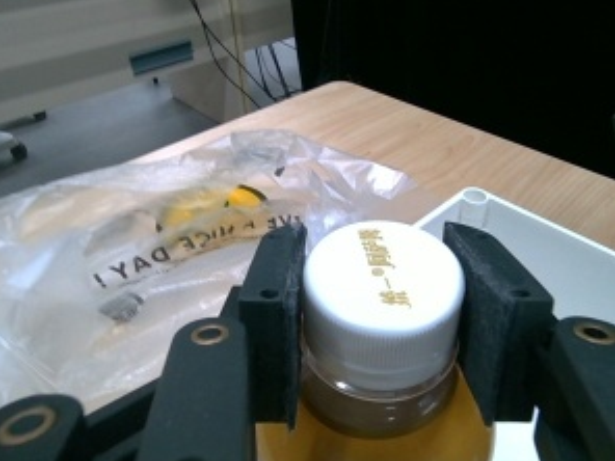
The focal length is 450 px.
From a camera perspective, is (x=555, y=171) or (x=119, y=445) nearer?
(x=119, y=445)

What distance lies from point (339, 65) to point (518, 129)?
597mm

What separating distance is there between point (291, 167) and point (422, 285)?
0.992 ft

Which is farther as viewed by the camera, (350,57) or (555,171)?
(350,57)

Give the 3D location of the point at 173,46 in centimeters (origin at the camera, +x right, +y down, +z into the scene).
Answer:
(-43.2, -59.5, 147.0)

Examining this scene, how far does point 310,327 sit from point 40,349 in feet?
0.689

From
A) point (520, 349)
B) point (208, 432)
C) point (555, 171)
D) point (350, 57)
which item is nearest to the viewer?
point (208, 432)

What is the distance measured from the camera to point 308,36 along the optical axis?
4.844ft

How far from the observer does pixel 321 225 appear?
36.7 centimetres

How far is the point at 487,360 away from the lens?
7.6 centimetres

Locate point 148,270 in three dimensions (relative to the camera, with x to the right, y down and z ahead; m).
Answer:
(-0.124, 0.032, 0.356)

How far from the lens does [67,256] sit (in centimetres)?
28.5

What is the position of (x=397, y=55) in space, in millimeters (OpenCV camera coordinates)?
(309, -599, 1522)

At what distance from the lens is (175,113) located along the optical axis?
199.5cm

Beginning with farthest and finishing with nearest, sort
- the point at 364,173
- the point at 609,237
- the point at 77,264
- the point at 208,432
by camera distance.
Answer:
1. the point at 609,237
2. the point at 364,173
3. the point at 77,264
4. the point at 208,432

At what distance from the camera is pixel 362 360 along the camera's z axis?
0.076 metres

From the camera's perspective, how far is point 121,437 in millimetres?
66

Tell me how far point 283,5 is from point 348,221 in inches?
60.60

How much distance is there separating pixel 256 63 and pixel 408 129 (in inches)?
52.95

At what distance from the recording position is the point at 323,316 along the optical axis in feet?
0.256

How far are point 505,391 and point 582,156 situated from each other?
135.3 cm

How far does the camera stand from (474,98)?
1364 millimetres

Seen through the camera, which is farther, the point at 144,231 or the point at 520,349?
the point at 144,231
